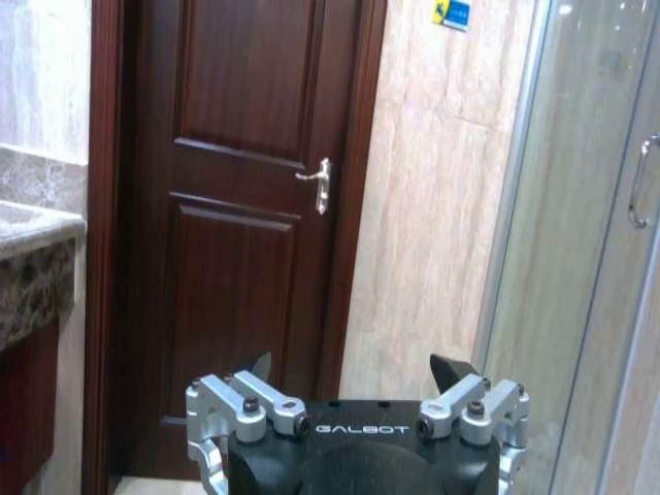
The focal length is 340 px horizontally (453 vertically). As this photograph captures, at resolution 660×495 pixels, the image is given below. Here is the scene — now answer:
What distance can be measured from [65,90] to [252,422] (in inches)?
48.82

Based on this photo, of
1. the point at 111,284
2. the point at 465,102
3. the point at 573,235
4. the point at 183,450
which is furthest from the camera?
the point at 183,450

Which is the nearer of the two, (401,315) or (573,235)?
(573,235)

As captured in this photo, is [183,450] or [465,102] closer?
[465,102]

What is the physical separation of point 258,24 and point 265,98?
0.182m

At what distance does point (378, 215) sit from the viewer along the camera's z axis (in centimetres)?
117.1

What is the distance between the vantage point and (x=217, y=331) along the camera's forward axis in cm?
125.1

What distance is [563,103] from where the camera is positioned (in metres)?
1.059

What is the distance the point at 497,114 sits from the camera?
1192 mm

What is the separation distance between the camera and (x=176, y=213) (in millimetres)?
1169

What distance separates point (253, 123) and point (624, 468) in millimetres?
1269

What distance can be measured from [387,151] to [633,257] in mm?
693

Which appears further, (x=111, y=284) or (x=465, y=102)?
(x=465, y=102)

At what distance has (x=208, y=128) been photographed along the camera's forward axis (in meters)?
1.150

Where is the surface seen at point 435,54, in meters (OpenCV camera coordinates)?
(0.344, -0.501, 1.133)

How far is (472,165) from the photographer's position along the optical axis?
1200 millimetres

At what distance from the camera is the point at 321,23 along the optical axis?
116.0cm

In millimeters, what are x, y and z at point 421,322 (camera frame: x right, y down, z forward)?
(323, 196, 1243)

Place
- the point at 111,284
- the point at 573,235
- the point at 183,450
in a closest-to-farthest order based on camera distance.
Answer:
the point at 573,235
the point at 111,284
the point at 183,450

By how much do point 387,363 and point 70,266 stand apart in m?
1.062

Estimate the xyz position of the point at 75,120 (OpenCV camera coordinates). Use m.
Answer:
(-0.788, -0.301, 1.021)

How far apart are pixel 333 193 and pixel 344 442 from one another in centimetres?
111.9

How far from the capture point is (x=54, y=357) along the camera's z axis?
1.065m
